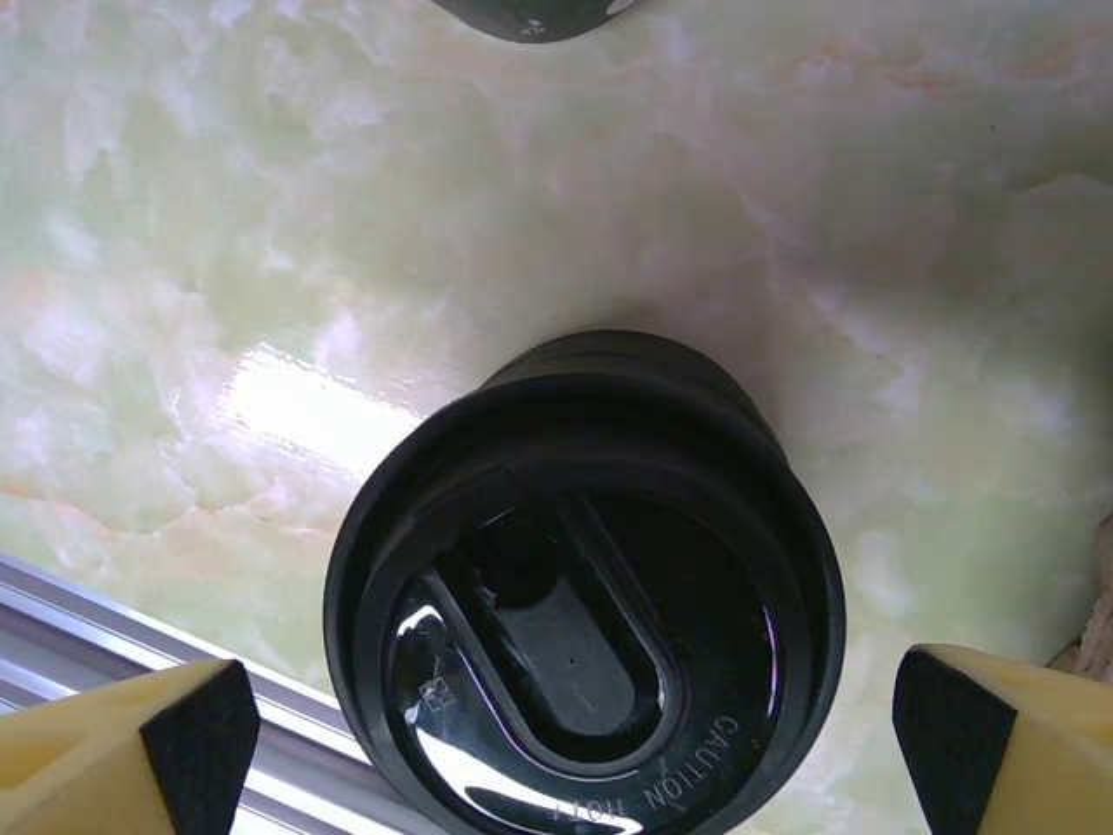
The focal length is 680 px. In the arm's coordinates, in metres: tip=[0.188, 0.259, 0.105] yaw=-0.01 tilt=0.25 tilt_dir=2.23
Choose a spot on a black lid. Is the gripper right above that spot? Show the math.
Black lid: pixel (585, 592)
Going straight down, the gripper lands at: (582, 650)
Gap right in the picture ≈ 0.000 m
Gap up in the picture ≈ 0.009 m
Picture right, in the arm's axes = (cos(yaw), sin(yaw)) = (cos(-0.01), sin(-0.01)) = (1.000, -0.010)
Picture up, in the arm's axes = (-sin(yaw), cos(yaw)) = (0.010, 1.000)
Move = gap right × picture right + gap up × picture up = 0.000 × (1.000, -0.010) + 0.009 × (0.010, 1.000) = (0.000, 0.009) m
Target = tip + move = (0.188, 0.259) + (0.000, 0.009) = (0.188, 0.268) m
Distance to move = √(0.000² + 0.009²) = 0.009 m
Lined up (within 0.02 m)? 0.009 < 0.02, so yes
